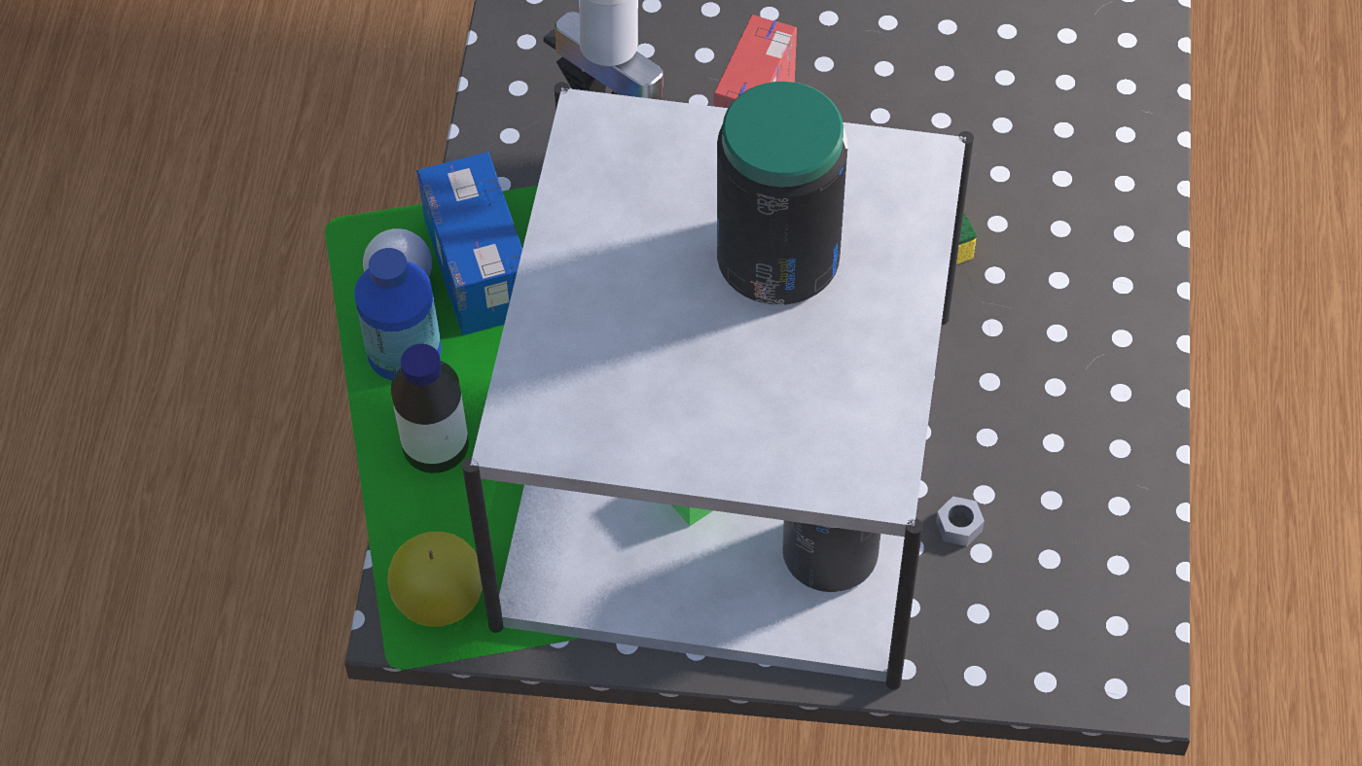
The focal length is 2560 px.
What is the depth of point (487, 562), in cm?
186.5
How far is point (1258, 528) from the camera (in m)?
2.856
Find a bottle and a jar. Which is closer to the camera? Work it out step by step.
Bottle: at (429, 410), depth: about 196.1 cm
Jar: at (780, 192), depth: about 170.9 cm
Depths: 170.9 < 196.1
Closer: jar
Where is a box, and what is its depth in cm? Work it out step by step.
Position in the image: (472, 238)
Opposite edges: (436, 255), (514, 229)
Apparent span = sqrt((514 - 436)^2 + (255 - 229)^2) = 82 px
Real span: about 6.7 cm
Depth = focal length * real span / apparent span = 2560 * 6.7 / 82 = 209.2 cm
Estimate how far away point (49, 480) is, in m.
2.908
